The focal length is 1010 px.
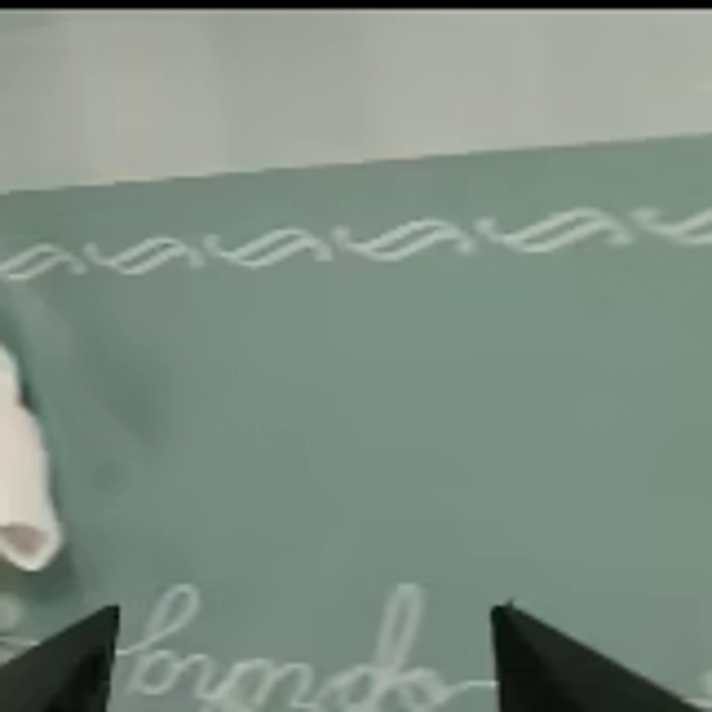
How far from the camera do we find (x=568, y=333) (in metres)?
0.246

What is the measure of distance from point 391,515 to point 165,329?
3.17 inches

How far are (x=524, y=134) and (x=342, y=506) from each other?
0.104 metres

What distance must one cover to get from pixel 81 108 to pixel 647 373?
6.40 inches

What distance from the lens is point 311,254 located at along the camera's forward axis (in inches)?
10.37

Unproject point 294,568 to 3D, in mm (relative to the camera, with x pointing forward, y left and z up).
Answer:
(274, 17, -58)

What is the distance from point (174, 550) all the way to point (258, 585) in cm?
2.7

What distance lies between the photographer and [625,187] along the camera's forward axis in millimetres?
240

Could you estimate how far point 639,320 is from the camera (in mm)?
241

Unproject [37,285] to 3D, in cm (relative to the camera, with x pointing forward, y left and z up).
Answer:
(29.0, 9.2, 2.0)

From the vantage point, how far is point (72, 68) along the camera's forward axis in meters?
0.274

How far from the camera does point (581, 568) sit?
0.251m

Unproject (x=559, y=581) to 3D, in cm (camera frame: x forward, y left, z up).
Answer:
(25.3, -5.1, -5.6)

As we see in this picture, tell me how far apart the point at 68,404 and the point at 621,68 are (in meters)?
0.172

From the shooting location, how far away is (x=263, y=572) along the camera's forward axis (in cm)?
27.7

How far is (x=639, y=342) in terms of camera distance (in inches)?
9.52

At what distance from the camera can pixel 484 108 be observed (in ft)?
0.809

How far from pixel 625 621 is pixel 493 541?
0.037 metres
